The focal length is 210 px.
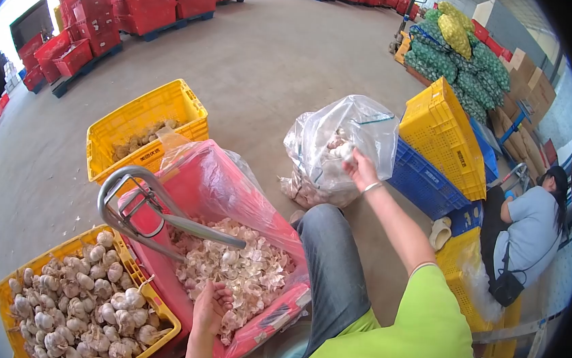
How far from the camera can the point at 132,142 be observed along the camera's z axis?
3.092 feet

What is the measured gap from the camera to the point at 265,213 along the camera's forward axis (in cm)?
61.4

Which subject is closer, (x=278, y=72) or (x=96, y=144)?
(x=96, y=144)

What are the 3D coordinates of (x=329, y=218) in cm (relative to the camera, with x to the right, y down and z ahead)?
(9.4, 8.4, 43.8)

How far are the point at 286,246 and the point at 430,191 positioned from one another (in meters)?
0.87

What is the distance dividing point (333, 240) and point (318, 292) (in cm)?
13.0

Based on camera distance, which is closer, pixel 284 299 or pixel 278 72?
pixel 284 299

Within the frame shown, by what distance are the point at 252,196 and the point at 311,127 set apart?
0.27 metres

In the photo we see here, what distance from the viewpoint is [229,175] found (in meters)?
0.66

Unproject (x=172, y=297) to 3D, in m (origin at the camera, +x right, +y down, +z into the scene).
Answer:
(-0.308, 0.330, 0.450)

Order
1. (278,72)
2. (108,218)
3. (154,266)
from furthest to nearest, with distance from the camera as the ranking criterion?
(278,72) → (154,266) → (108,218)

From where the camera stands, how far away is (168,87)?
35.51 inches

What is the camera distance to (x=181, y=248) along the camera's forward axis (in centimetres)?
73.3

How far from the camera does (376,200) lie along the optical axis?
0.44 m

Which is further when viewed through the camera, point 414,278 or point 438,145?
point 438,145

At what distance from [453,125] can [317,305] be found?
86.9cm

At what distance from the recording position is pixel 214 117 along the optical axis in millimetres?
1270

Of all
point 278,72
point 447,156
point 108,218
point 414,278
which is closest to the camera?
point 108,218

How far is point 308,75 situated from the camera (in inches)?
62.47

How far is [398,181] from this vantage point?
109.2 cm

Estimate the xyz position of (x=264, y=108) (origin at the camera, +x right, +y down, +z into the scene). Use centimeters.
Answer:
(-14.3, -48.1, 136.5)

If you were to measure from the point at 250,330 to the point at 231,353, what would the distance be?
0.09m

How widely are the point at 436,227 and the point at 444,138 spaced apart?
59.5 centimetres
